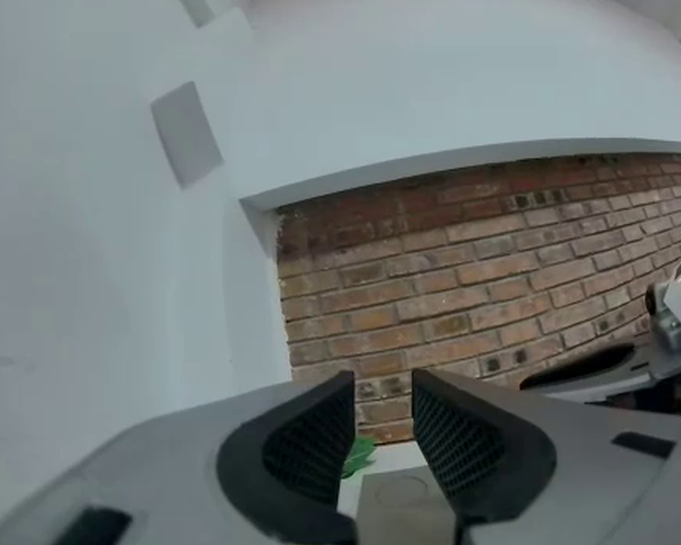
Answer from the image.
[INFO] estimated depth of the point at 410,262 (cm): 58.8
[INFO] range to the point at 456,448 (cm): 6.9
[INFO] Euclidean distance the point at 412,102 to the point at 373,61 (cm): 22.5
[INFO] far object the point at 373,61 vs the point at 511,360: point at 373,61
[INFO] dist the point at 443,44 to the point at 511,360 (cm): 97.7
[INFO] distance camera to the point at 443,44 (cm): 51.3
